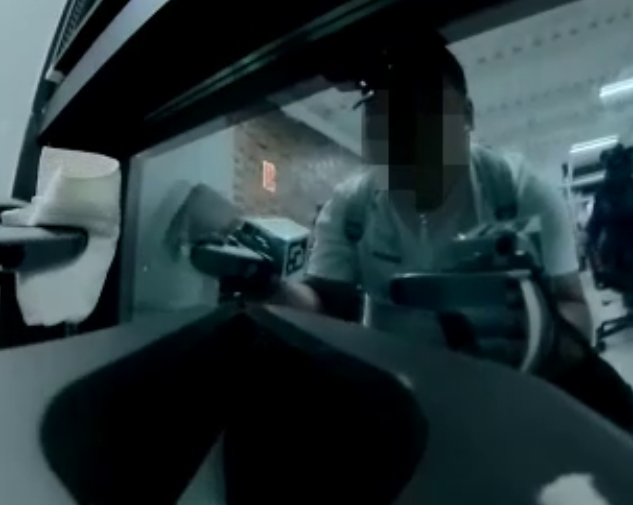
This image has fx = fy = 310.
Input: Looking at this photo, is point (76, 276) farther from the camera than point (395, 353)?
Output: Yes
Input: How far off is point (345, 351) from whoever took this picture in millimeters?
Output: 77 mm
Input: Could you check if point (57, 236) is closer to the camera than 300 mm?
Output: Yes
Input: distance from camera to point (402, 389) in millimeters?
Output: 65 mm
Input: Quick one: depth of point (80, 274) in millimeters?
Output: 230 mm
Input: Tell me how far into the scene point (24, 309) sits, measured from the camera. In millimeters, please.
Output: 198 mm
